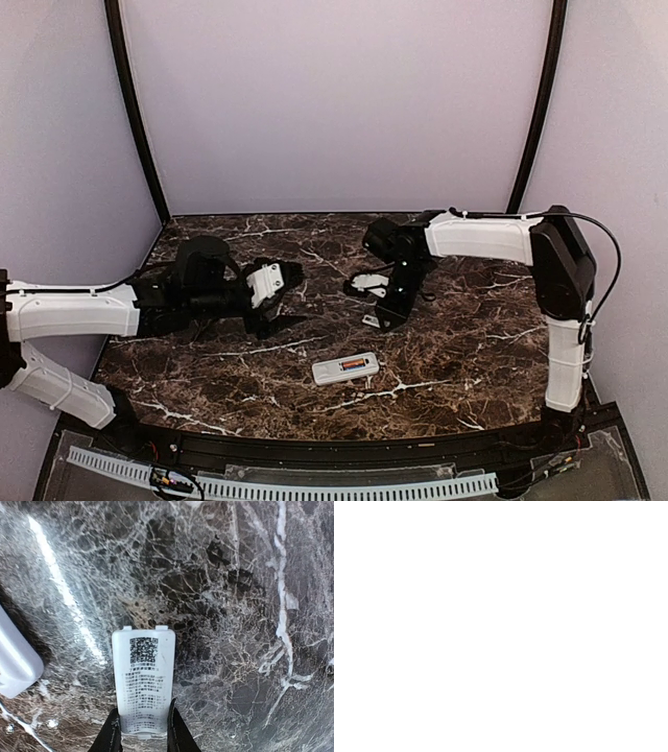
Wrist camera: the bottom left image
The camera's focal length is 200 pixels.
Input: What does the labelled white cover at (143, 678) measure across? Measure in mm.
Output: Something like 24 millimetres.
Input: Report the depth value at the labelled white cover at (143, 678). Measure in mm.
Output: It's about 77 millimetres away.
